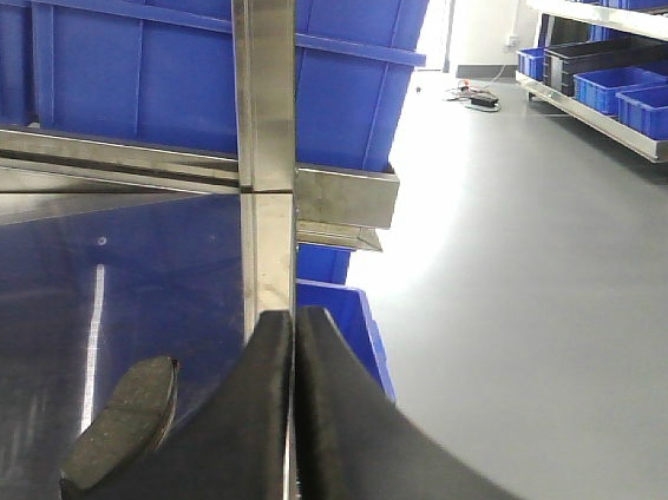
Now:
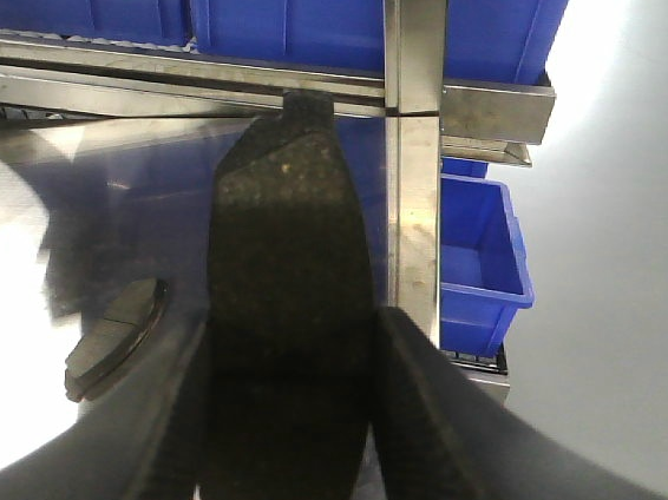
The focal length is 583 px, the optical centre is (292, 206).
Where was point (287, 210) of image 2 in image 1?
moved
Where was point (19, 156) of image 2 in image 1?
out of view
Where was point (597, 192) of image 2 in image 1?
[446, 307]
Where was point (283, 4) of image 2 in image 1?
[136, 84]
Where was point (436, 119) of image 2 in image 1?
[289, 196]
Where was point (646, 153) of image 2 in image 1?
[483, 272]
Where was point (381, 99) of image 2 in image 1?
[236, 179]
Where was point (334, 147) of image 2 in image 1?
moved
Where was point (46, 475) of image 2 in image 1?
on the gripper
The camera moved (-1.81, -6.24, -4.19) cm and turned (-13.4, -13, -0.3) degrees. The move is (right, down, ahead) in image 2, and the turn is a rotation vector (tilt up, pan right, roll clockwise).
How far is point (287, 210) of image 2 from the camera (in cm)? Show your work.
Match in image 1: it moved, so can't triangulate
Depth by eye ≈ 10.6 cm
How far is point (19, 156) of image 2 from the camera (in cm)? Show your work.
Match in image 1: out of view, so can't triangulate
Depth by eye ≈ 68.4 cm
